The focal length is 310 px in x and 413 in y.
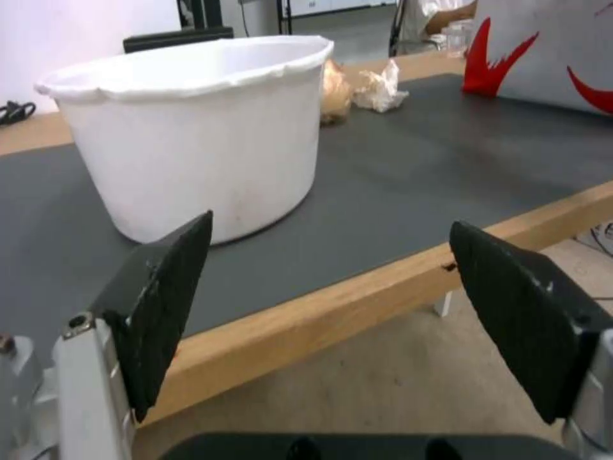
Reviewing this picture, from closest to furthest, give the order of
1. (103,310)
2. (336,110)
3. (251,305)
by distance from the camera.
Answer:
1. (103,310)
2. (251,305)
3. (336,110)

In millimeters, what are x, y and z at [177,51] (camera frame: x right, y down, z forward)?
(-144, -151, 345)

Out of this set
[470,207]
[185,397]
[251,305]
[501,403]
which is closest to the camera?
[185,397]

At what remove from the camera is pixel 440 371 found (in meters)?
1.042

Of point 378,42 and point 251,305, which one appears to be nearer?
point 251,305

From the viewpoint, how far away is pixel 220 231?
227mm

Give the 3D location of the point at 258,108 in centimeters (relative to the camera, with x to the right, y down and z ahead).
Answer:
(-3.1, -5.9, 19.8)

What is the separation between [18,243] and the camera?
9.96 inches

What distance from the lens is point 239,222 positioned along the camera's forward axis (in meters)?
0.231

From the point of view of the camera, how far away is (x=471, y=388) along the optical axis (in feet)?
3.229

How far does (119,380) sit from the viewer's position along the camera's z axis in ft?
0.244

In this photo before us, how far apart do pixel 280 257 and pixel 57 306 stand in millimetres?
143

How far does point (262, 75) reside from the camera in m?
0.185

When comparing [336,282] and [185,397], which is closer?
[185,397]

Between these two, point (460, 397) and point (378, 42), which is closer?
point (460, 397)

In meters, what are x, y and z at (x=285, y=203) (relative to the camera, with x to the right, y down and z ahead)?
(-0.017, -0.017, 0.251)

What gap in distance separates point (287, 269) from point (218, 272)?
1.84 inches

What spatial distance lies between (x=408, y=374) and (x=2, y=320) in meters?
1.061

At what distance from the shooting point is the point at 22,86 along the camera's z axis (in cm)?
61.9

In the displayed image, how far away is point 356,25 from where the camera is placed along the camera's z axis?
10.099ft

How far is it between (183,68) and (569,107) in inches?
19.27

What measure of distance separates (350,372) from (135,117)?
1.023 metres

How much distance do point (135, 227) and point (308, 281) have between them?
0.130m
